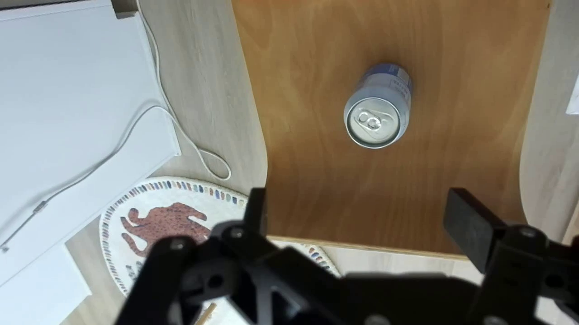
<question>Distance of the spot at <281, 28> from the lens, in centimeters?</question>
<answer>about 41.7 centimeters</answer>
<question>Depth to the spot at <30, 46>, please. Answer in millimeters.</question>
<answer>about 784 millimeters</answer>
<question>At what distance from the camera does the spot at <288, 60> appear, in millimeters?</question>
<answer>about 434 millimeters</answer>
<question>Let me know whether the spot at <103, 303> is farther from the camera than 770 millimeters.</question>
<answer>yes</answer>
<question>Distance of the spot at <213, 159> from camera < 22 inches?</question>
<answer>no</answer>
